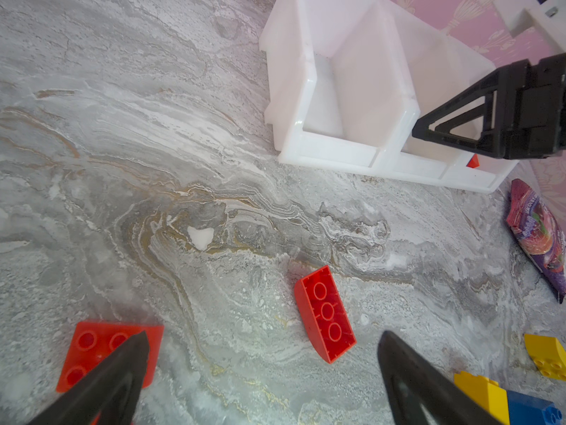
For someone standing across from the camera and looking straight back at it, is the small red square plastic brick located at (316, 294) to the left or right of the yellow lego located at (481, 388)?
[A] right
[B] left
[A]
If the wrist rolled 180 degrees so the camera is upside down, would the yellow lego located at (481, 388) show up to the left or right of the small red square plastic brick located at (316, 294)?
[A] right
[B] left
[B]
